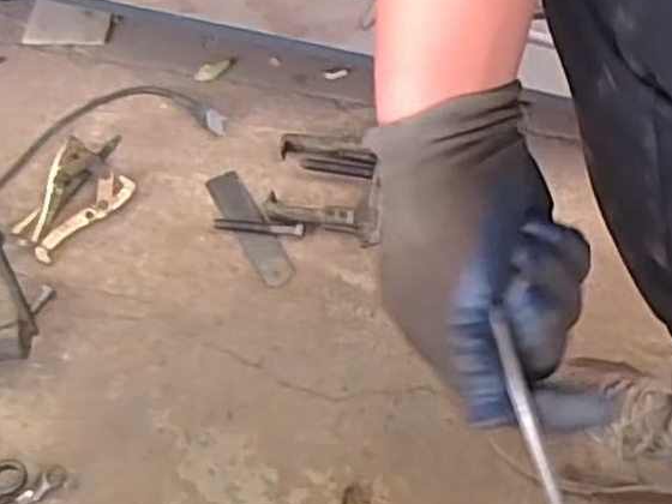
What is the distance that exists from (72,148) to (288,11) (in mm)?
264

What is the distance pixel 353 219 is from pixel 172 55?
32.5 cm

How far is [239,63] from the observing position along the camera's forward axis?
94.3 cm

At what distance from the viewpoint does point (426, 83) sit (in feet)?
1.131

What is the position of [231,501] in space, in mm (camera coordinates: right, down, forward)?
(-94, 222, 710)

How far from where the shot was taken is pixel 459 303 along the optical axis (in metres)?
0.337

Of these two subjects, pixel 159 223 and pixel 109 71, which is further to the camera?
pixel 109 71

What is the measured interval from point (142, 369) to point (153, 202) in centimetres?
19.0

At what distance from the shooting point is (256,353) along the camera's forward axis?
0.779m

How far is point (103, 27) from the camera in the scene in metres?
0.978

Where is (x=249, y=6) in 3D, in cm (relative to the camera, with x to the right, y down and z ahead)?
(-9.1, -25.6, 84.7)

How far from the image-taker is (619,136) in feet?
1.402

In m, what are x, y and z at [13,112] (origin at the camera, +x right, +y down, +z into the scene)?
(-0.372, -0.161, 0.925)

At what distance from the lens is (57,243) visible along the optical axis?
0.831 m

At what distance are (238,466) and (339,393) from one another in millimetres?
115

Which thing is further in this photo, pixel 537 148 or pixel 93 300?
pixel 537 148

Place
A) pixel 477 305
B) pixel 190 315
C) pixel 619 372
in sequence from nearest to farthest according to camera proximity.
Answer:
pixel 477 305 < pixel 619 372 < pixel 190 315

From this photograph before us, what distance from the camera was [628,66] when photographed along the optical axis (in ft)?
1.297

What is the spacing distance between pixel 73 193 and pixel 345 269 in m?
0.303

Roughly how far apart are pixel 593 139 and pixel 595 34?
0.235ft

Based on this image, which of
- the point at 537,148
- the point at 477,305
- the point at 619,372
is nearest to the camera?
the point at 477,305

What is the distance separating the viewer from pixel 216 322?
796mm

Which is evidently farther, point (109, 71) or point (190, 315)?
point (109, 71)
